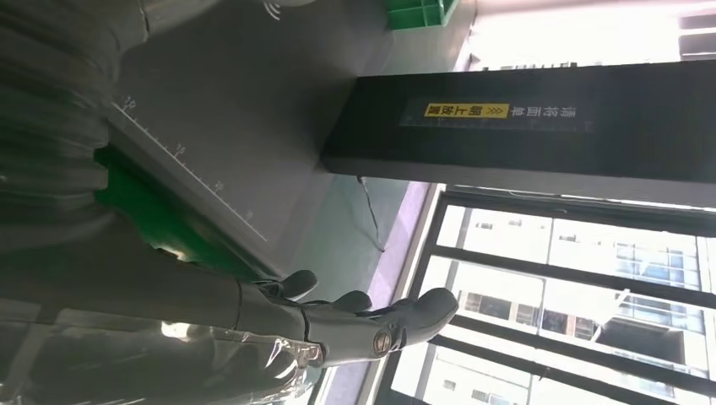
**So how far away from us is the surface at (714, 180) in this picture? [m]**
about 0.228 meters

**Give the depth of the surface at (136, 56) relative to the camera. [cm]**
about 20.1 centimeters

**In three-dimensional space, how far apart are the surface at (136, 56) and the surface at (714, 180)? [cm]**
about 35.6 centimeters

